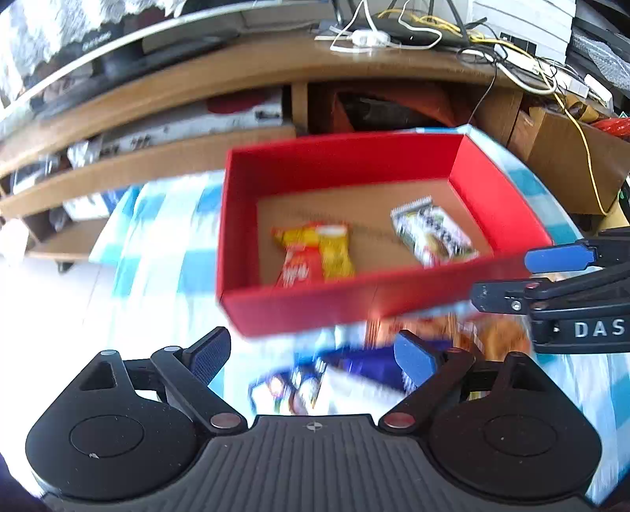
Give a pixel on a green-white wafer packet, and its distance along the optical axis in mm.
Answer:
(431, 232), 269 mm

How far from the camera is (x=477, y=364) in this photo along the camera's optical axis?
0.084 metres

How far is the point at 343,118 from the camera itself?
41.1cm

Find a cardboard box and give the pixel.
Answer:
(570, 157)

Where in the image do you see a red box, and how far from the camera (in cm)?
(347, 303), 20.3 cm

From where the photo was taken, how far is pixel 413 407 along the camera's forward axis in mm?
64

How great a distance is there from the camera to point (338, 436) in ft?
0.181

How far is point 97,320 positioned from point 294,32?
766 mm

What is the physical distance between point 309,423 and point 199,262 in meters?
0.250

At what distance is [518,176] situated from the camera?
1.146ft

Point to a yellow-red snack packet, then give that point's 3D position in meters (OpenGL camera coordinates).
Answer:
(315, 258), at (0.001, 0.006, -0.243)

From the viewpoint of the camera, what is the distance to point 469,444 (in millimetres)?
47

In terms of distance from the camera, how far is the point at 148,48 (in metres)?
0.507

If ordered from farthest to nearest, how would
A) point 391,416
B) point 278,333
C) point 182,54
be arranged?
1. point 182,54
2. point 278,333
3. point 391,416

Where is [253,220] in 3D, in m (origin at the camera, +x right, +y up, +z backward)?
(-0.064, 0.048, -0.305)

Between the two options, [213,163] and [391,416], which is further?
[213,163]

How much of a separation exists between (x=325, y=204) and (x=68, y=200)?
0.458 meters

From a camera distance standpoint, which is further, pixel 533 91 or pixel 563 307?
pixel 533 91

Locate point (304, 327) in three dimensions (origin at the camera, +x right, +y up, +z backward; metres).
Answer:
(-0.007, -0.047, -0.224)

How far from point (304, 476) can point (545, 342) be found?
3.85 inches

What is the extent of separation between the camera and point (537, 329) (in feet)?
0.282
